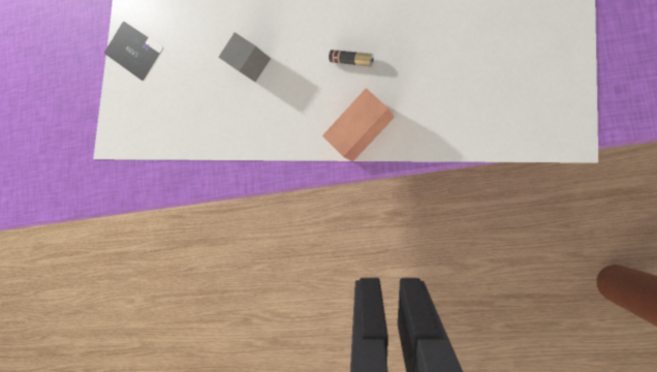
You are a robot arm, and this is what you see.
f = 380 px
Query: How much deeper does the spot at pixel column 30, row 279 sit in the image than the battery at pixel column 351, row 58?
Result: approx. 109.0cm
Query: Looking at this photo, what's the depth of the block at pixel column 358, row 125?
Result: approx. 38.8cm
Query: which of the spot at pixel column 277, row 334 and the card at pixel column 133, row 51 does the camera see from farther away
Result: the spot at pixel column 277, row 334
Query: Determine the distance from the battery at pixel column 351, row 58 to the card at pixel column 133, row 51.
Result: approx. 32.1cm
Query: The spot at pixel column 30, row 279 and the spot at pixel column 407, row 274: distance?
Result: approx. 138.0cm
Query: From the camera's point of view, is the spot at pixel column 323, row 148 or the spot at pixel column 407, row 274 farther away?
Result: the spot at pixel column 407, row 274
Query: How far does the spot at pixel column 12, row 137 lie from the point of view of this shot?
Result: approx. 61.5cm
